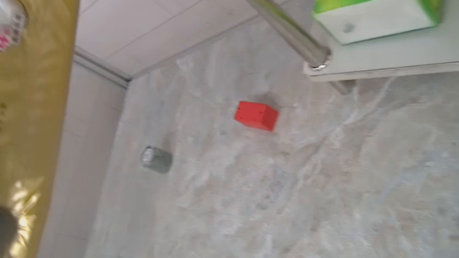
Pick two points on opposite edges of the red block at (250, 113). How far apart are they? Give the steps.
Real span ≈ 6.3 cm
Edges: (235, 110), (277, 120)
Apparent span = √((277 − 235)² + (120 − 110)²) = 43 px
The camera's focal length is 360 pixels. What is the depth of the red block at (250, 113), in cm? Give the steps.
Distance = focal length × real span ÷ apparent span = 360 × 6.3 ÷ 43 = 52.7 cm
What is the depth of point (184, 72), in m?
0.761
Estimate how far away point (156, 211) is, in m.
0.658
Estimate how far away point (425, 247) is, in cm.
33.3
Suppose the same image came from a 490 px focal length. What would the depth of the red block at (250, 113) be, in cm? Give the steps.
Distance = focal length × real span ÷ apparent span = 490 × 6.3 ÷ 43 = 71.8 cm
